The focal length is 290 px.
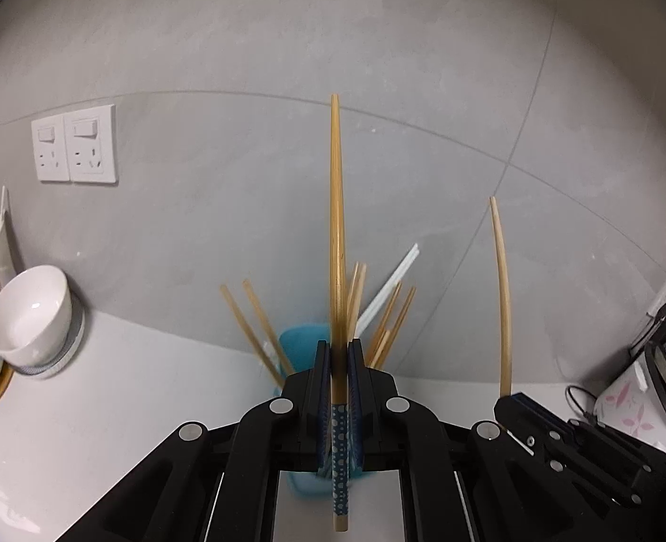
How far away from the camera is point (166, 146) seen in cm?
22.2

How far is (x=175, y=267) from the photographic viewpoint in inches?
12.11

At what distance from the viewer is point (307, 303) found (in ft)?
1.083

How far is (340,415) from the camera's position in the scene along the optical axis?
0.116 meters

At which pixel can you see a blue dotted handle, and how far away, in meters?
(340,460), 0.107 meters

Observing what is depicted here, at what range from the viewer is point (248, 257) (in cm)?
29.6

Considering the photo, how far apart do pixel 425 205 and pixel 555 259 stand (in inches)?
7.39

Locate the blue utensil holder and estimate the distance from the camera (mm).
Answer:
(299,344), 296 mm

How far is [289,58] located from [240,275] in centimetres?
22.5

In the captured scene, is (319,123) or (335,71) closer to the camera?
(335,71)

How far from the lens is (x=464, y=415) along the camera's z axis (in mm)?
379

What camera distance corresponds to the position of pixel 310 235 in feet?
0.910

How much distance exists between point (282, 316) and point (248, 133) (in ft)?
0.696

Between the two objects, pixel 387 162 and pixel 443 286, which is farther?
pixel 443 286

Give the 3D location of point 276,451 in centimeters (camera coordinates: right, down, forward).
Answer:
(-1.5, 4.6, 6.4)

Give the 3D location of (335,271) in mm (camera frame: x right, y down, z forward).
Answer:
(1, 0, 131)

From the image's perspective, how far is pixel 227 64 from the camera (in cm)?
18.1

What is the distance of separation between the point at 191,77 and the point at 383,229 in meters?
0.225
